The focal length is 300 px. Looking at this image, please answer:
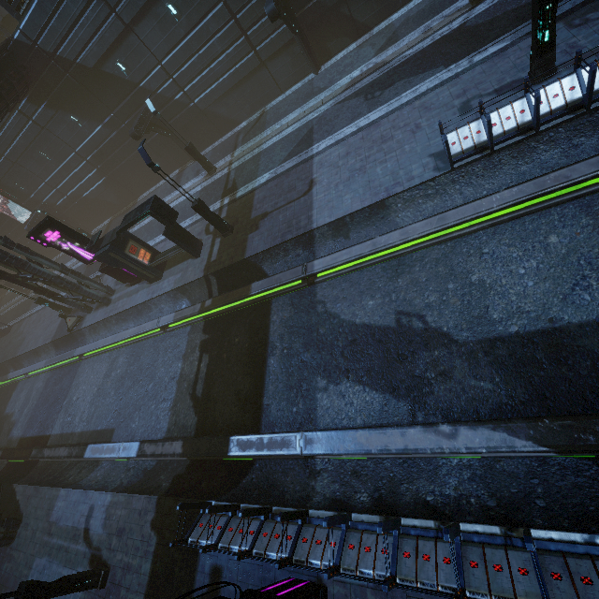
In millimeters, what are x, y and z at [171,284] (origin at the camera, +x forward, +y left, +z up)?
(17828, 7605, 864)

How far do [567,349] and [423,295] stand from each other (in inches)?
152

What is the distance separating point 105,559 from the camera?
36.0 feet

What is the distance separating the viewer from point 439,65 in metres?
13.3

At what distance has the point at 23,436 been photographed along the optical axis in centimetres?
2214

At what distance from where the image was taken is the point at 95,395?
19047 millimetres

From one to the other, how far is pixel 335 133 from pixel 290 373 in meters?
12.3

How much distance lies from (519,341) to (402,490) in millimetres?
4953

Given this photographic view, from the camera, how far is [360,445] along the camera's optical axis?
827 cm

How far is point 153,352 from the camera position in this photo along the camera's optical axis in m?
17.6

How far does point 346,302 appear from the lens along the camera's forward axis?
11.6 meters

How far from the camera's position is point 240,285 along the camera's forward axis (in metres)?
15.5

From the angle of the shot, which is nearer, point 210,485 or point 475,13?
point 210,485

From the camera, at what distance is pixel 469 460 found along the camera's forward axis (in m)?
7.37

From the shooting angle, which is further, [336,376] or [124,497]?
[124,497]

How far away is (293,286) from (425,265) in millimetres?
5514

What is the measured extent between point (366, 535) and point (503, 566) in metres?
2.57

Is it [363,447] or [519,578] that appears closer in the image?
[519,578]

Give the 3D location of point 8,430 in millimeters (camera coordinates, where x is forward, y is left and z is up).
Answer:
(24250, 23530, -10571)

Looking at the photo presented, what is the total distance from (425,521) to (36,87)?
33471 mm

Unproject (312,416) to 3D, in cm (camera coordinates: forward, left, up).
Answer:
(1026, -43, -399)

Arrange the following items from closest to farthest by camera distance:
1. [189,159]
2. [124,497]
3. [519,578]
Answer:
[519,578] < [124,497] < [189,159]

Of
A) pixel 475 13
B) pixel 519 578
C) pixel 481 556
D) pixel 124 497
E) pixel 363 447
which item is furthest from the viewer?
pixel 475 13
